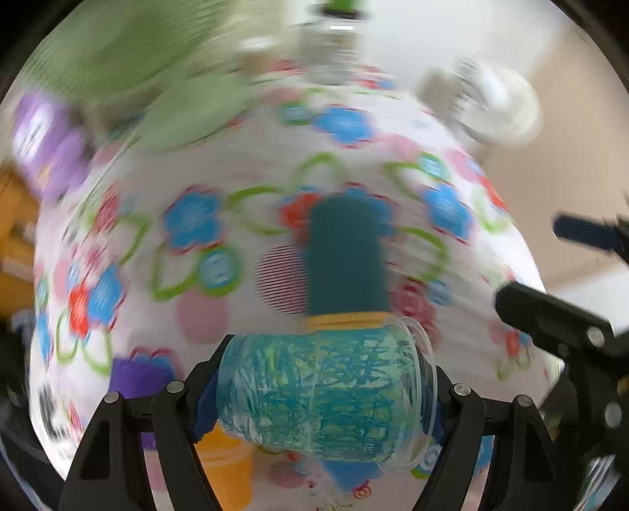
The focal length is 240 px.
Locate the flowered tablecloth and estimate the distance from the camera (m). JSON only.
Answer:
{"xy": [236, 165], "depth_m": 0.243}

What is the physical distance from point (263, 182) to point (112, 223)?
0.20 meters

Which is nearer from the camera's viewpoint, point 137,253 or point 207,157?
point 137,253

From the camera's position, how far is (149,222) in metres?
0.22

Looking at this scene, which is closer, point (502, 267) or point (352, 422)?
point (352, 422)

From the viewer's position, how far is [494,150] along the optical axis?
878 mm

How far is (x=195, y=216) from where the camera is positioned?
0.22 metres

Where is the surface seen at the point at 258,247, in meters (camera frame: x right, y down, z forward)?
(-0.054, -0.025, 0.220)

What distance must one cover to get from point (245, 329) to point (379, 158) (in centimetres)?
24.1

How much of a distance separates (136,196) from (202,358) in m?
0.21

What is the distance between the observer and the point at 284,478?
0.17 metres

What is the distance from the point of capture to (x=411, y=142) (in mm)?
279

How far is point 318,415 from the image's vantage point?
72 millimetres

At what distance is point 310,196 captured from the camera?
0.786ft

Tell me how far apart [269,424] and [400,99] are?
1.468 feet

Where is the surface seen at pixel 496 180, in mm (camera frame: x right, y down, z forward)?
(973, -506, 964)

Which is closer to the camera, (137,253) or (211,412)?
(211,412)

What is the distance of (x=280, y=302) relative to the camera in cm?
20.9
